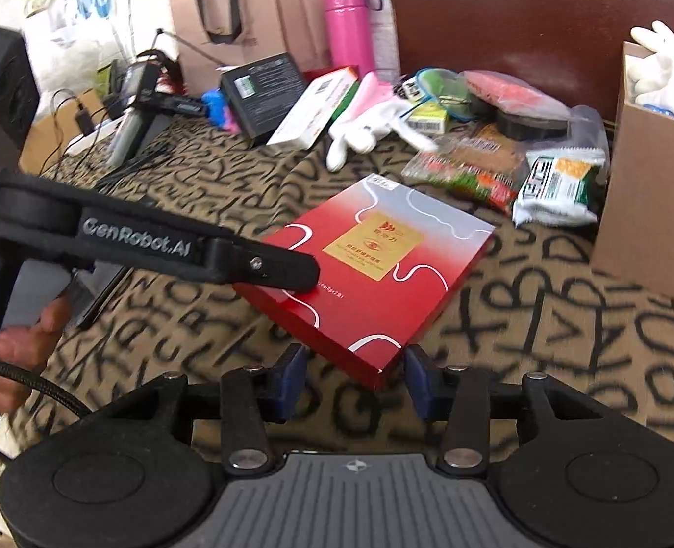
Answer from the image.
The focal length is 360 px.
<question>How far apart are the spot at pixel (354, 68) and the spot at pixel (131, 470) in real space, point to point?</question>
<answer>507 millimeters</answer>
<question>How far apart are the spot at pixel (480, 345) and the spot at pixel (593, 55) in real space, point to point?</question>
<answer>373 millimeters</answer>
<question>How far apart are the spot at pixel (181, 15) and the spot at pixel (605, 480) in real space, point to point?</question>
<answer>782 millimeters</answer>
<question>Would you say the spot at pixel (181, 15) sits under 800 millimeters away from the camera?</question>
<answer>yep</answer>
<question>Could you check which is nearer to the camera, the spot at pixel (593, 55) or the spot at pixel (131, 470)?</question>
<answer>the spot at pixel (131, 470)</answer>
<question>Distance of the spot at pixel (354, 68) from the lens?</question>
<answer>444 millimeters</answer>
